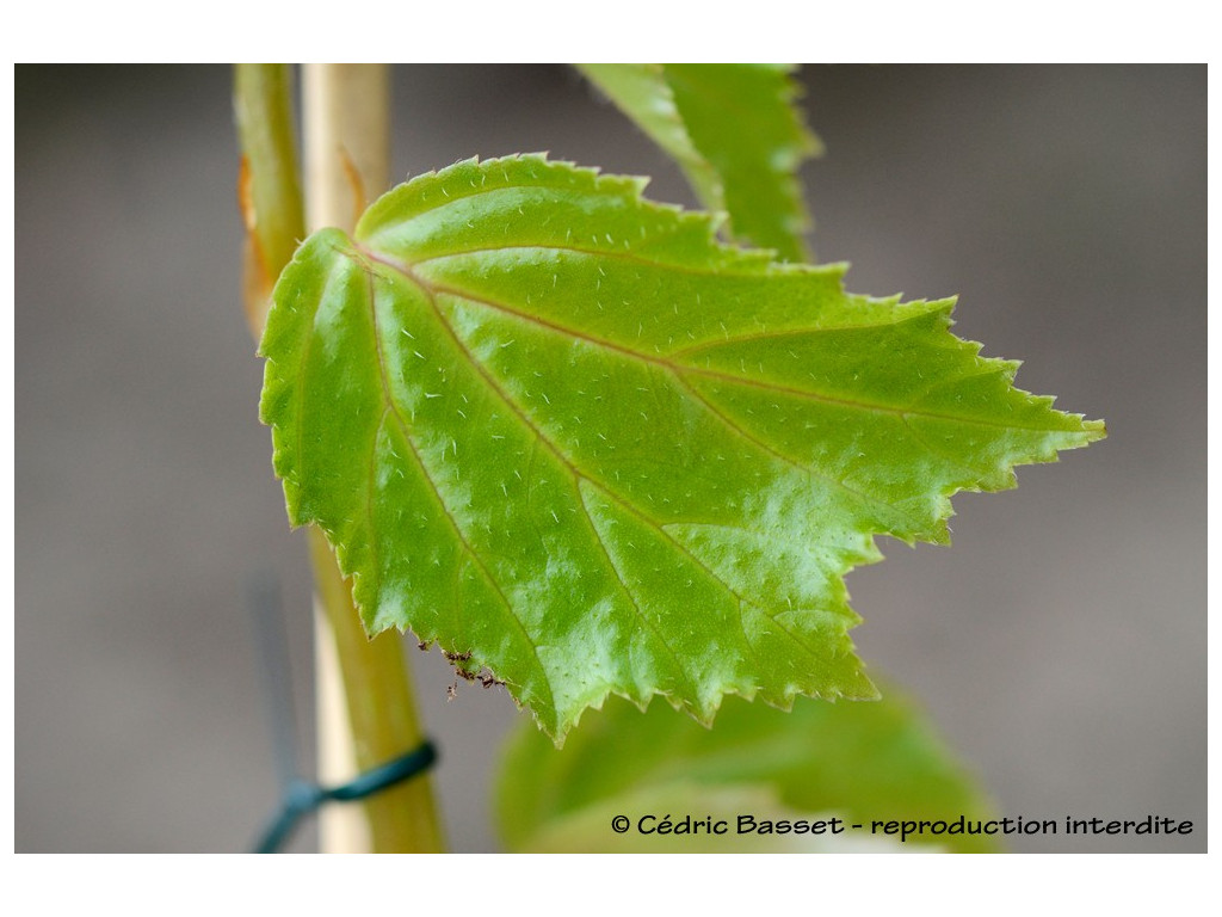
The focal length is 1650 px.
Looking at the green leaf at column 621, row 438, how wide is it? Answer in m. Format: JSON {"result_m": 0.054}
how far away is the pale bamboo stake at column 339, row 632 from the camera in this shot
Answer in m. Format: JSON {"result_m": 0.184}
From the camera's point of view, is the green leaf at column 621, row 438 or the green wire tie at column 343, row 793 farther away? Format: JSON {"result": "green wire tie"}
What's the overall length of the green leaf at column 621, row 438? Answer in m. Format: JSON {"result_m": 0.082}
